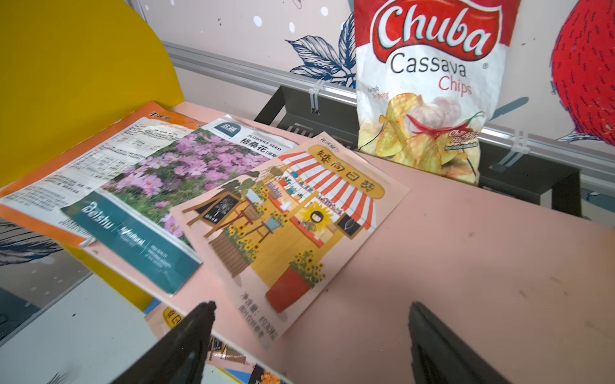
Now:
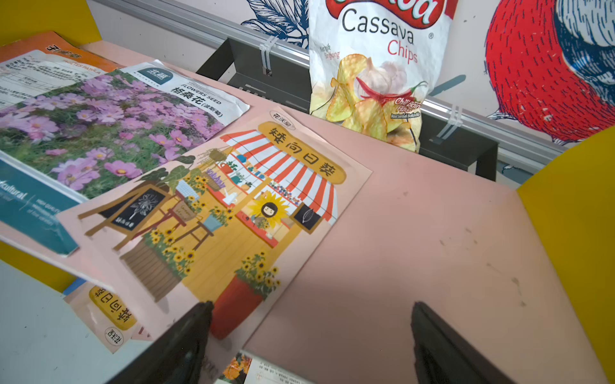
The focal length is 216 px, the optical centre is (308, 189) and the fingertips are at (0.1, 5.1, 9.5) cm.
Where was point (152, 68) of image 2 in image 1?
[224, 123]
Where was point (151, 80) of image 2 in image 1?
[225, 134]
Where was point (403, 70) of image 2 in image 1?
[457, 103]
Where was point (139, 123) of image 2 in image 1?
[219, 174]
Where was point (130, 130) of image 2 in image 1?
[212, 181]
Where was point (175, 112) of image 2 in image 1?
[245, 162]
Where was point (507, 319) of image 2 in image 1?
out of view
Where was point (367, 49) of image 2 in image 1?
[417, 87]
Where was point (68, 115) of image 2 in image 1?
[168, 171]
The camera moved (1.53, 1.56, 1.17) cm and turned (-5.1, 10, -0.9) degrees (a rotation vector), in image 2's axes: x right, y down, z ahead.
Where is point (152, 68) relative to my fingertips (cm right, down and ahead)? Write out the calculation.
Same point in image 1: (224, 123)
Lens distortion: small, but non-square pixels can throw off triangulation
Estimated depth ≈ 21.0 cm
Right of the camera ≈ -15.2 cm
Down from the camera ≈ -11.0 cm
From the fingertips = (right, down, depth) - fingertips = (-15.2, -11.0, 21.0) - (0.1, 5.1, 9.5) = (-15.3, -16.1, 11.5) cm
Would closing now pinch that exact spot? no
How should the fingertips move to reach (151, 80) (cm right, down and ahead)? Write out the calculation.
Same point in image 1: (225, 134)
Lens distortion: small, but non-square pixels can throw off triangulation
Estimated depth ≈ 19.9 cm
Right of the camera ≈ -14.5 cm
Down from the camera ≈ -9.4 cm
From the fingertips = (right, down, depth) - fingertips = (-14.5, -9.4, 19.9) - (0.1, 5.1, 9.5) = (-14.6, -14.5, 10.4) cm
Would closing now pinch that exact spot? no
